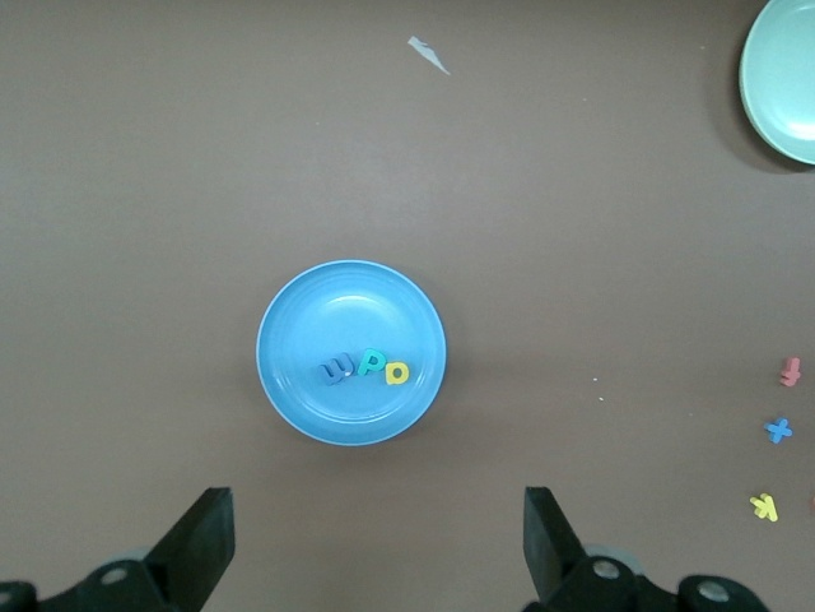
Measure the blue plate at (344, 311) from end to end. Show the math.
True size ≈ 19.7 cm
Opposite edges: (256, 352), (445, 352)
Size in the image = 445 − 256 = 189 px
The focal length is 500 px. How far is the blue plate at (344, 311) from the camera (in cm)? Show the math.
Depth = focal length × true size ÷ size in the image = 500 × 19.7 ÷ 189 = 52.1 cm
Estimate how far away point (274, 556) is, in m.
0.561
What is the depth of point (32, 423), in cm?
53.3
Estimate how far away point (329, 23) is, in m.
0.502
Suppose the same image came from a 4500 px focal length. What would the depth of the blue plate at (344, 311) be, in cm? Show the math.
Depth = focal length × true size ÷ size in the image = 4500 × 19.7 ÷ 189 = 469.0 cm
